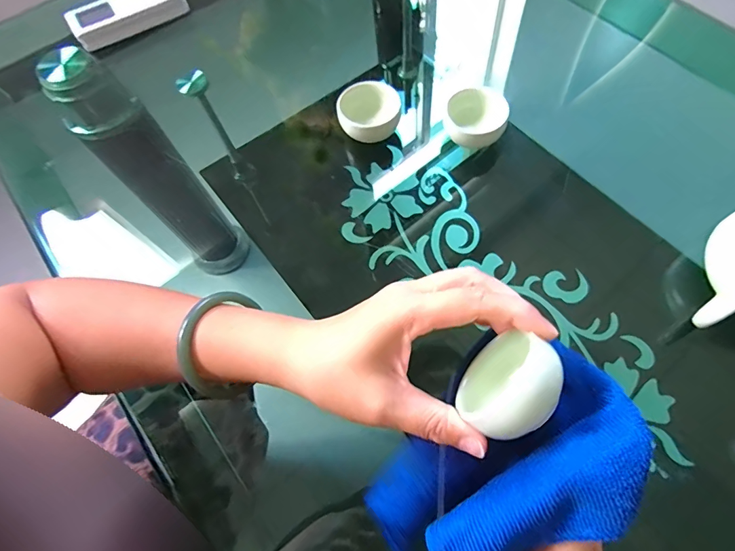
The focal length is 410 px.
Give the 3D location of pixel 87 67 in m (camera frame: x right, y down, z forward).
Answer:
(-0.307, -0.230, 0.482)

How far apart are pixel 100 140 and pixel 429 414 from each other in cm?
53.9

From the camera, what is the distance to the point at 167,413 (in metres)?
0.36

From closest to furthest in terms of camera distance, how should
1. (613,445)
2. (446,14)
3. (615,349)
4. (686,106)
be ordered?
1. (613,445)
2. (615,349)
3. (686,106)
4. (446,14)

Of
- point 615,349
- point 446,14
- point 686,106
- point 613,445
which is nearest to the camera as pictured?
point 613,445

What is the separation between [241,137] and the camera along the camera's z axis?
609 mm

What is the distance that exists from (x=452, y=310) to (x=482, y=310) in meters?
0.01

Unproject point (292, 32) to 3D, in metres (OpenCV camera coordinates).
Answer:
(-0.102, -0.338, 0.584)

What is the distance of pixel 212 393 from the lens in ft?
0.86

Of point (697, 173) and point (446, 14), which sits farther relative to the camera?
point (446, 14)

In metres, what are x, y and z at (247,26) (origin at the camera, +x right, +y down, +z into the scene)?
(-0.161, -0.338, 0.574)

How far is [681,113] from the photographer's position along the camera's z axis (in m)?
0.52

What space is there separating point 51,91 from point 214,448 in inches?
16.60

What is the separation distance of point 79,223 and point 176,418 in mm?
1290

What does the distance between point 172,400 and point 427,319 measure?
0.882ft

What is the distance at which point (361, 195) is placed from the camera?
56.4 cm

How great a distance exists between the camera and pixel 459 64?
213.5 cm

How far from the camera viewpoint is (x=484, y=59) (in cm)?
208.6

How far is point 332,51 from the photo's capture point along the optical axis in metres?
0.60

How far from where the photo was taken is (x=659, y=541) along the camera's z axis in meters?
0.48

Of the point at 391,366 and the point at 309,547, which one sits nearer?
the point at 391,366

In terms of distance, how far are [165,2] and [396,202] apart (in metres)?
0.35

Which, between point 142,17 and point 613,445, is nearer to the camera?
point 613,445
